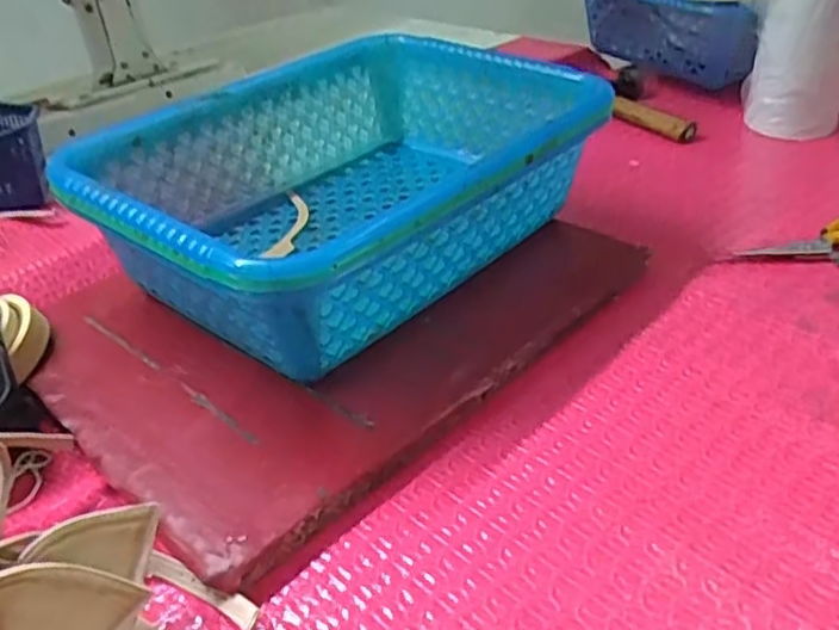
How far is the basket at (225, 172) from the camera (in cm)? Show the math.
Opposite edges: (127, 275), (613, 93)
Real size ≈ 38.9 cm
Apparent size = √((613 - 127)² + (275 - 93)²) = 519 px
Focal length ≈ 790 px
Distance from the camera = focal length · real size / apparent size = 790 · 38.9 / 519 = 59.2 cm
